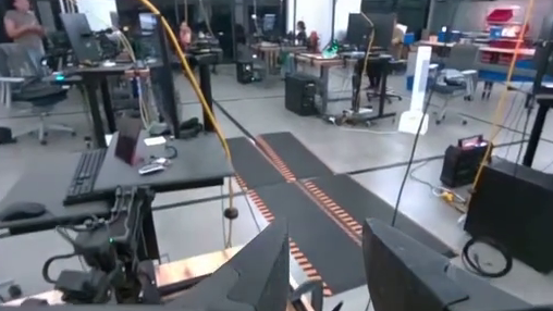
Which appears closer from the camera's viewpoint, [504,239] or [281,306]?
[281,306]

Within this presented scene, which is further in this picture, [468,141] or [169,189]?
[468,141]

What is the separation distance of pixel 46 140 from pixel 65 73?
131.9 centimetres

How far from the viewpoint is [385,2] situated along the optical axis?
553.8cm

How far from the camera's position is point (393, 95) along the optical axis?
218.42 inches

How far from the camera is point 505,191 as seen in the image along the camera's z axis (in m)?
2.211

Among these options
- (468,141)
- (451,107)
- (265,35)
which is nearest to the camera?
(468,141)

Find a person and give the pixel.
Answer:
(25, 22)

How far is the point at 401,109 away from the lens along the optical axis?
5.428 metres

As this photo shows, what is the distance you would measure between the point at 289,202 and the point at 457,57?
368.8 cm

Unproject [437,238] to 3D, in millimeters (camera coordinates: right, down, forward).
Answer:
(1179, 610, 2523)

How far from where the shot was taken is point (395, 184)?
11.053 feet

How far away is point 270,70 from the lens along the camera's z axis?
6.732 meters

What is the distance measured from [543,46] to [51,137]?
5.159 meters

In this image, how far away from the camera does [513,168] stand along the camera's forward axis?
89.97 inches

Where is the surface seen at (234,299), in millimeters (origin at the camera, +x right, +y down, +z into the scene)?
(-7, 24, 60)

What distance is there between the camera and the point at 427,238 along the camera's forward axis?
8.291ft

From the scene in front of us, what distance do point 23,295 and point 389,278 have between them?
8.541 feet
